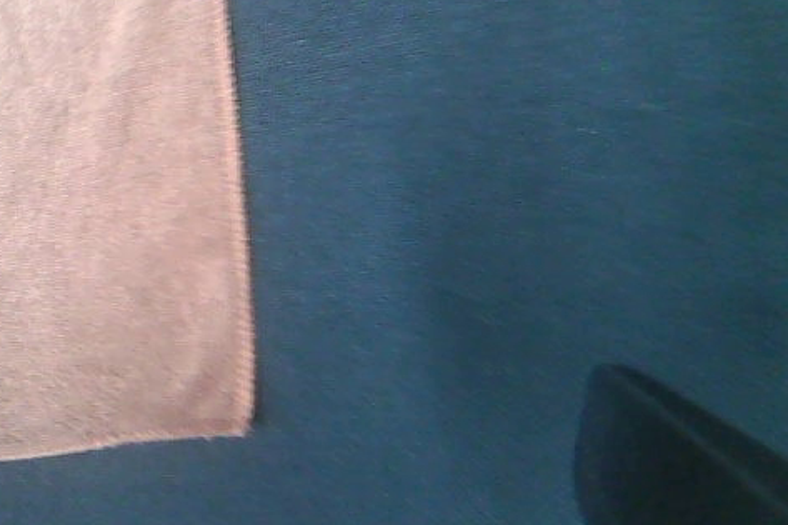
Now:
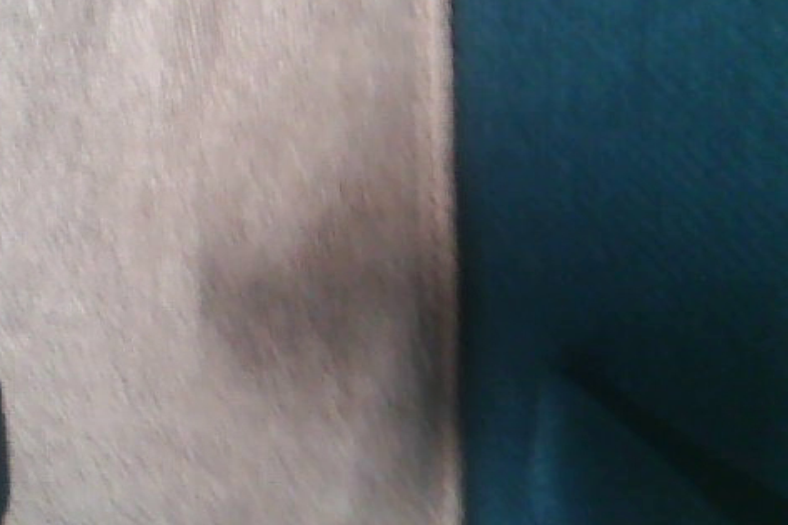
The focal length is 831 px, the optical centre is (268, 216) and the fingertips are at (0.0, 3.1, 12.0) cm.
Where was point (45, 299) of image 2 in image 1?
[14, 293]
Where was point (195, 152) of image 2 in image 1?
[114, 193]
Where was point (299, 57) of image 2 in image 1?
[169, 141]
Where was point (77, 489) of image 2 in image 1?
[25, 413]
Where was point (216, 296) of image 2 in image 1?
[123, 269]
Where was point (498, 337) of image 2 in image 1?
[266, 264]
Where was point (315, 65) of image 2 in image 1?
[177, 144]
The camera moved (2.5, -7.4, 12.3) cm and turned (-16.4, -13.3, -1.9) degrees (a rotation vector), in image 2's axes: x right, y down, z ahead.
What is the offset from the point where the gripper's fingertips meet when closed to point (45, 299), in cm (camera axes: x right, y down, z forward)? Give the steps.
In image 1: (14, 293)
Lens distortion: small
Without the rotation = (14, 293) rotated by (16.4, 13.3, 1.9) degrees = (215, 48)
Disparity in y = 48 - 299 = -251 px
Pixels from centre = 48 - 216 = -168 px
Depth = (focal length · move down - pixels from centre · move ahead) / disparity = (831 · (-7.4) - (-168) · 12.3) / (-251) = (-6149.4 - (-2066.4)) / (-251) = -4083 / (-251) = 16.3 cm
Right of the camera = (x - centre x) · depth / focal length = (45 - 268) · 16.3 / 831 = -4.4 cm
Down from the camera = (y - centre y) · depth / focal length = (299 - 216) · 16.3 / 831 = 1.6 cm
From the fingertips = (right, down, depth) - fingertips = (-4.4, 1.6, 16.3) - (0.0, 3.1, 12.0) = (-4.4, -1.5, 4.3) cm
Would closing now pinch that exact spot? no
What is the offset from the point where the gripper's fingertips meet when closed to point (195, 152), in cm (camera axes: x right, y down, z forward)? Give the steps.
In image 1: (114, 193)
Lens distortion: small
Without the rotation = (114, 193) rotated by (16.4, 13.3, 1.9) degrees = (312, -55)
Disparity in y = -55 - 152 = -207 px
Pixels from centre = -55 - 216 = -271 px
Depth = (focal length · move down - pixels from centre · move ahead) / disparity = (831 · (-7.4) - (-271) · 12.3) / (-207) = (-6149.4 - (-3333.3)) / (-207) = -2816.1 / (-207) = 13.6 cm
Right of the camera = (x - centre x) · depth / focal length = (195 - 268) · 13.6 / 831 = -1.2 cm
Down from the camera = (y - centre y) · depth / focal length = (152 - 216) · 13.6 / 831 = -1.0 cm
From the fingertips = (right, down, depth) - fingertips = (-1.2, -1.0, 13.6) - (0.0, 3.1, 12.0) = (-1.2, -4.1, 1.6) cm
Would closing now pinch that exact spot? no
